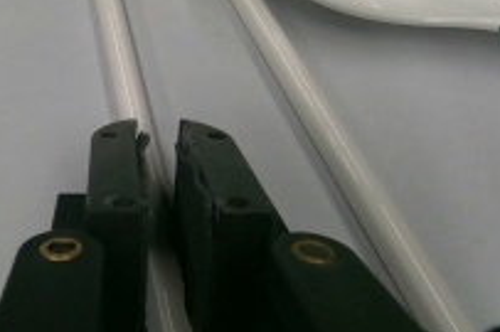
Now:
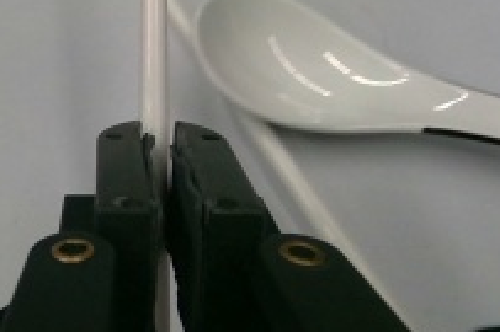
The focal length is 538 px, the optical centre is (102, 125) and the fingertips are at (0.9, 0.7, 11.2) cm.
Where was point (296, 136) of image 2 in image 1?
[347, 20]
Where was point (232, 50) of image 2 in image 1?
out of view
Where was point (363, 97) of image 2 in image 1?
out of view
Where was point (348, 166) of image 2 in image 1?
[403, 59]
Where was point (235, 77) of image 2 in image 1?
out of view
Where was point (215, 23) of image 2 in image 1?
out of view
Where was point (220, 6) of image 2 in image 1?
out of view
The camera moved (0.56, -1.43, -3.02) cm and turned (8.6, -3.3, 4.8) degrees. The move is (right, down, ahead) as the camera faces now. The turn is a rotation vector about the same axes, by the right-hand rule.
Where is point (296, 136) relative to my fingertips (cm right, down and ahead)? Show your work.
Same point in image 1: (347, 20)
Lens distortion: small
Corrected for the turn = (347, 20) rotated by (-8.6, 3.3, -4.8) degrees = (373, 79)
Parallax in x = 373 - 296 = 77 px
Pixels from centre = 373 - 102 = 271 px
Depth = (focal length * move right - pixels from centre * move ahead) / parallax = (538 * 0.56 - 271 * (-3.02)) / 77 = (301.28 - (-818.42)) / 77 = 1119.7 / 77 = 14.5 cm
Right of the camera = (x - centre x) * depth / focal length = (296 - 102) * 14.5 / 538 = 5.2 cm
Down from the camera = (y - centre y) * depth / focal length = (136 - 125) * 14.5 / 538 = 0.3 cm
Offset = (right, down, depth) - fingertips = (5.2, 0.3, 14.5) - (0.9, 0.7, 11.2) = (4.3, -0.4, 3.3) cm
Is that point where the fingertips would close? no
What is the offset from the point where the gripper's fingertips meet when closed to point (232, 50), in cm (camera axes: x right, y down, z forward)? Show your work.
Same point in image 1: out of view, so can't triangulate
Depth ~ 16.1 cm
Right of the camera = (x - centre x) * depth / focal length = (232 - 102) * 16.1 / 538 = 3.9 cm
Down from the camera = (y - centre y) * depth / focal length = (50 - 125) * 16.1 / 538 = -2.2 cm
Offset = (right, down, depth) - fingertips = (3.9, -2.2, 16.1) - (0.9, 0.7, 11.2) = (3.0, -2.9, 4.9) cm
Is that point where the fingertips would close? no
